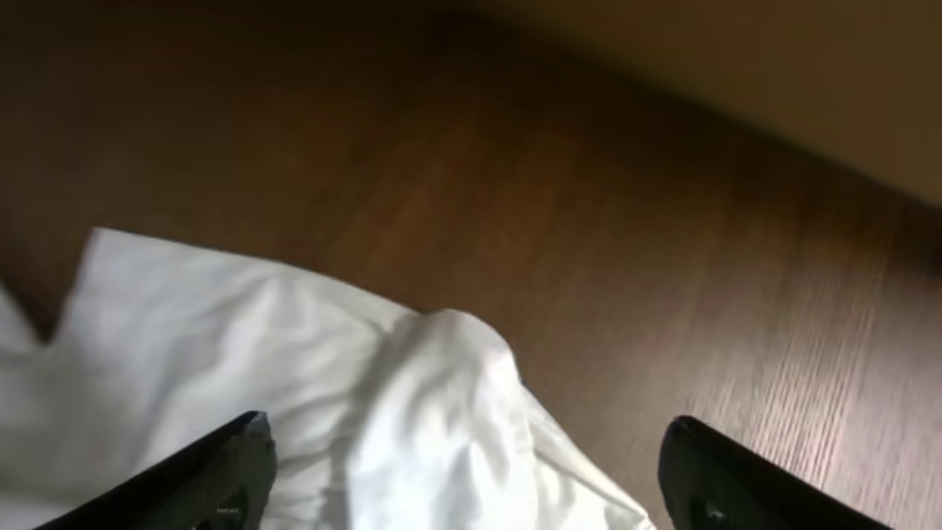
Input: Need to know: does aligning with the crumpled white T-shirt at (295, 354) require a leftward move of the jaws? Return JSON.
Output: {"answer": true}
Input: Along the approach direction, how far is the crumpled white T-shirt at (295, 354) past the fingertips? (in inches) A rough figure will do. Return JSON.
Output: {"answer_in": 5}
